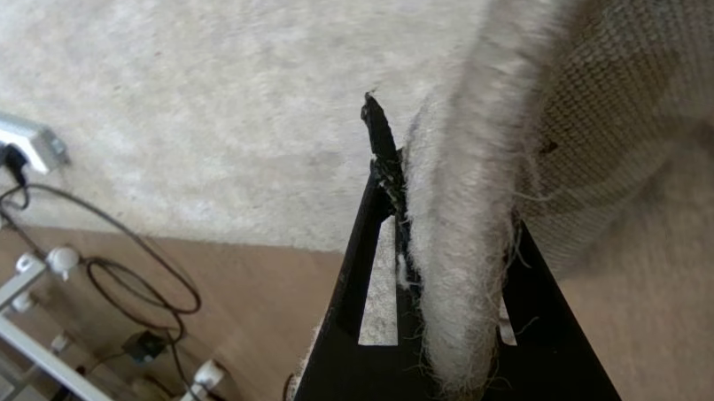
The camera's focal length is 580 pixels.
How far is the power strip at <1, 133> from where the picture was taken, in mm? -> Close to 746 mm.
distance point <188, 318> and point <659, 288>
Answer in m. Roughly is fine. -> Estimated: 0.75 m.
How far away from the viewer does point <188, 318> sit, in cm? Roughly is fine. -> It's roughly 95 cm from the lens.
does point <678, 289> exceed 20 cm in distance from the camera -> Yes
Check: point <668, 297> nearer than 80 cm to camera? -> Yes
